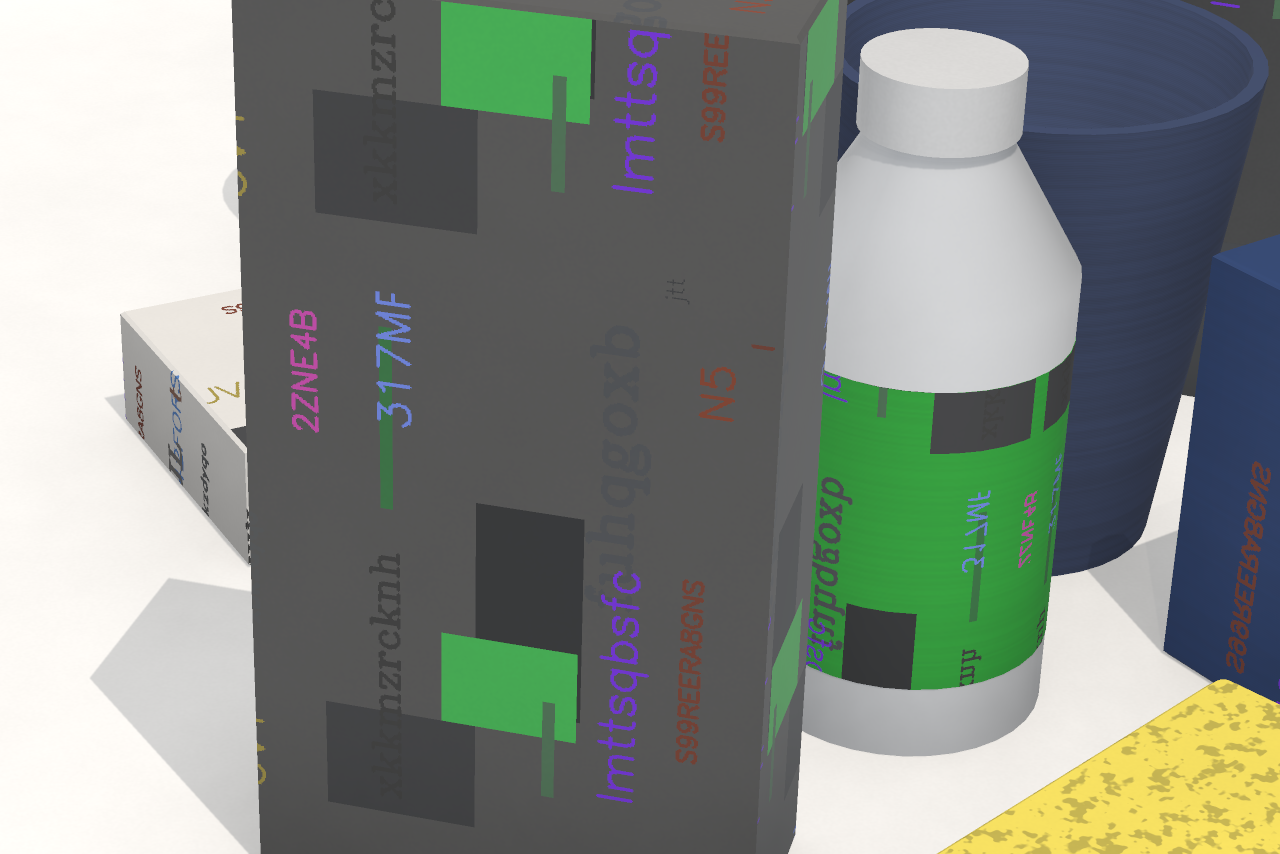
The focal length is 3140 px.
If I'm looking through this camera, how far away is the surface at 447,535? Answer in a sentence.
It's roughly 0.517 m from the lens.
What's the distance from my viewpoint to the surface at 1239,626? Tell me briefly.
Estimated at 0.611 m.
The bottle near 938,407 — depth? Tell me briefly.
Maybe 0.561 m.
